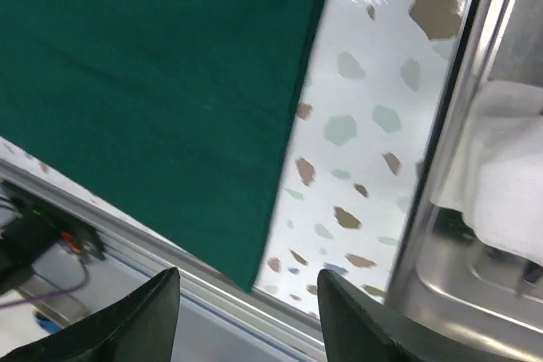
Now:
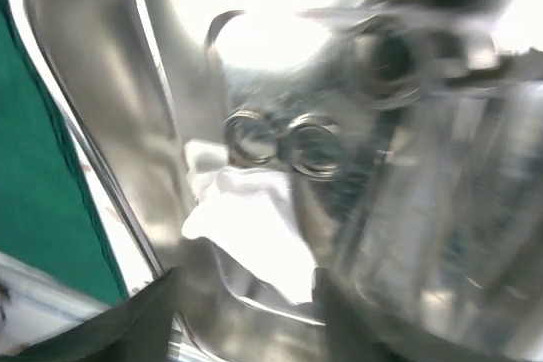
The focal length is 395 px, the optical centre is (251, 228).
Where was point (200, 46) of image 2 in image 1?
out of view
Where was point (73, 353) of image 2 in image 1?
on the gripper
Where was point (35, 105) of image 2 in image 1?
[289, 27]
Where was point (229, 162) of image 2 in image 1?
[538, 111]
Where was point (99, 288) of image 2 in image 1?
[229, 255]
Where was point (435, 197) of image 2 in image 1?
out of view
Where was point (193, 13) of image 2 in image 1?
out of view
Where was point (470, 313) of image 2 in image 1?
out of view
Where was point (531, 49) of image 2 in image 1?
out of view
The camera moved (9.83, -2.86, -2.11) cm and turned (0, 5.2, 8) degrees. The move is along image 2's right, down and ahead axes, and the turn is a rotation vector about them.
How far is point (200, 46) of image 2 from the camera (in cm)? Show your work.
Match in image 1: out of view, so can't triangulate
Estimated depth ≈ 14.0 cm
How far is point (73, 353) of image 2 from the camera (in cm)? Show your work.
Match in image 1: it moves with the camera, so can't triangulate
Estimated depth ≈ 6.9 cm
